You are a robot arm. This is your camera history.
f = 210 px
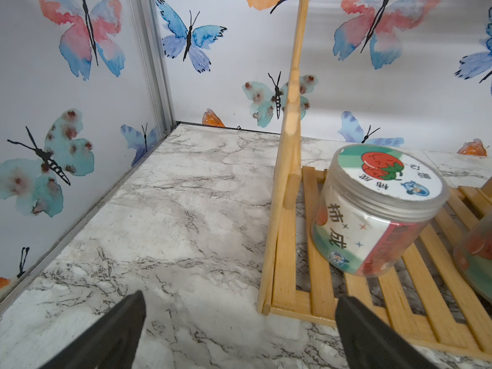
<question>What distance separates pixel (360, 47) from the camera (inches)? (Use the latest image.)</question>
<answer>Its depth is about 14.8 in.</answer>
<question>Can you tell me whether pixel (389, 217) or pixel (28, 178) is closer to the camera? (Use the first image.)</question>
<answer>Pixel (389, 217) is nearer the lens.</answer>
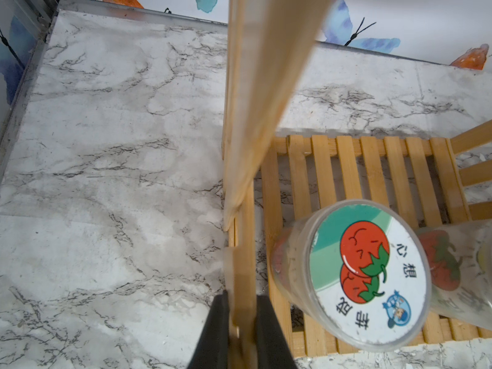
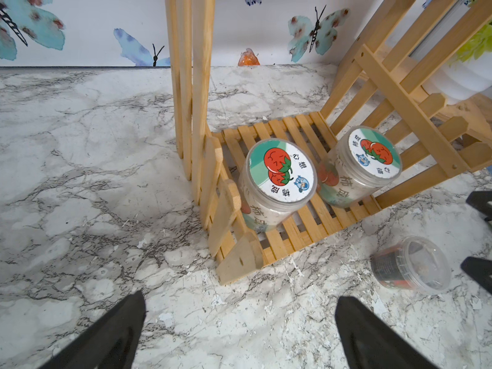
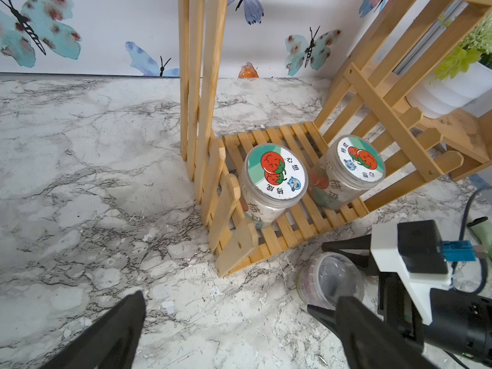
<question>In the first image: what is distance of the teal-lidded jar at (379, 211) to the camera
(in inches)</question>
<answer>Roughly 5.9 in.</answer>
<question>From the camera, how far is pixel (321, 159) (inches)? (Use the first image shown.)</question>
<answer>15.1 in, roughly.</answer>
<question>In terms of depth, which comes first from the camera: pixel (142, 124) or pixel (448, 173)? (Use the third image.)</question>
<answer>Going with pixel (448, 173).</answer>
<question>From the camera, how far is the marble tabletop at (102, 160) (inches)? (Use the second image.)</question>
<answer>Close to 8.9 in.</answer>
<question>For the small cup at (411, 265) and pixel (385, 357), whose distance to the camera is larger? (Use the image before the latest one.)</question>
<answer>That's the small cup at (411, 265).</answer>
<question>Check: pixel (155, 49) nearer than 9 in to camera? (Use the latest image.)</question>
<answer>No.</answer>
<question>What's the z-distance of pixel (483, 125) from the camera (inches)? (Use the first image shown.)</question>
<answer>Estimated at 15.8 in.</answer>
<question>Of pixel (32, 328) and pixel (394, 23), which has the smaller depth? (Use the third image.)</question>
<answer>It's pixel (32, 328).</answer>
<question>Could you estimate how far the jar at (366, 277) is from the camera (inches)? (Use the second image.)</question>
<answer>The camera is 4.8 in from the jar at (366, 277).</answer>
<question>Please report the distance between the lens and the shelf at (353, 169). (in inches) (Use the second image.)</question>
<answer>Somewhere near 9.5 in.</answer>
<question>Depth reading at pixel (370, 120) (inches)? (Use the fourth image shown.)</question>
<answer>Close to 13.5 in.</answer>
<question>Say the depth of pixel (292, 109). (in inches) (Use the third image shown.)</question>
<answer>It's roughly 17.3 in from the lens.</answer>
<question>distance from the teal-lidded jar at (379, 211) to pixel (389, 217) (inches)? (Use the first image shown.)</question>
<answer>Best guess: 0.3 in.</answer>
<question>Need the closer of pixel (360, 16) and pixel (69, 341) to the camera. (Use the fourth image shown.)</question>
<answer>Pixel (69, 341) is in front.</answer>
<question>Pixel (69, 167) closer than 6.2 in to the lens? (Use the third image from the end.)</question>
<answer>No.</answer>
